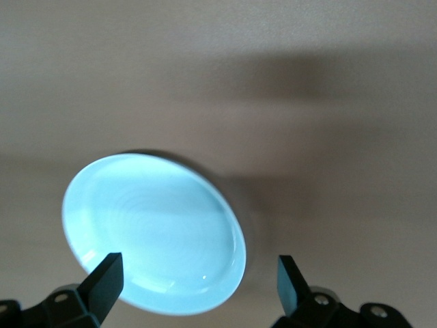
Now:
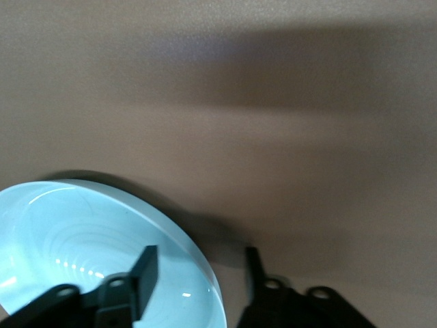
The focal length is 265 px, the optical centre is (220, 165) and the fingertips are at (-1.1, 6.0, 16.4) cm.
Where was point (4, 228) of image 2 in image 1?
[81, 194]
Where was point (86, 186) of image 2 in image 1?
[149, 156]
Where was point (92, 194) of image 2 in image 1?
[152, 165]
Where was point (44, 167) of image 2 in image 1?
[115, 147]
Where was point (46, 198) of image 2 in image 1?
[115, 169]
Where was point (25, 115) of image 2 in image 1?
[102, 112]
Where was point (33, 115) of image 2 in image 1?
[108, 111]
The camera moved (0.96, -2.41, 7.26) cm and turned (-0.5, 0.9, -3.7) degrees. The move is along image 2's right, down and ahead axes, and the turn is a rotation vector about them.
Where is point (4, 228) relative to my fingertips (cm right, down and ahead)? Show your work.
Same point in image 1: (81, 194)
Lens distortion: small
Without the rotation = (81, 194) rotated by (0.5, -0.9, 3.7) degrees = (74, 183)
Parallax in x = 74 - 4 = 70 px
Pixels from centre = 74 - 220 = -146 px
Depth = (focal length · move right - pixels from centre · move ahead) / parallax = (265 · 0.96 - (-146) · 7.26) / 70 = (254.4 - (-1059.96)) / 70 = 1314.36 / 70 = 18.8 cm
Right of the camera ≈ -15.5 cm
Down from the camera ≈ 4.5 cm
Offset = (right, down, depth) - fingertips = (-15.5, 4.5, 18.8) - (-1.1, 6.0, 16.4) = (-14.4, -1.5, 2.4) cm
Would the fingertips close on that exact spot? no
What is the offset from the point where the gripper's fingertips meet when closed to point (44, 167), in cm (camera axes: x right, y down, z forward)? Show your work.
Same point in image 1: (115, 147)
Lens distortion: small
Without the rotation = (115, 147) rotated by (0.5, -0.9, 3.7) degrees = (112, 138)
Parallax in x = 112 - 44 = 68 px
Pixels from centre = 112 - 220 = -108 px
Depth = (focal length · move right - pixels from centre · move ahead) / parallax = (265 · 0.96 - (-108) · 7.26) / 68 = (254.4 - (-784.08)) / 68 = 1038.48 / 68 = 15.3 cm
Right of the camera = (x - centre x) · depth / focal length = (44 - 220) · 15.3 / 265 = -10.2 cm
Down from the camera = (y - centre y) · depth / focal length = (167 - 165) · 15.3 / 265 = 0.1 cm
Offset = (right, down, depth) - fingertips = (-10.2, 0.1, 15.3) - (-1.1, 6.0, 16.4) = (-9.1, -5.9, -1.1) cm
Would the fingertips close on that exact spot? no
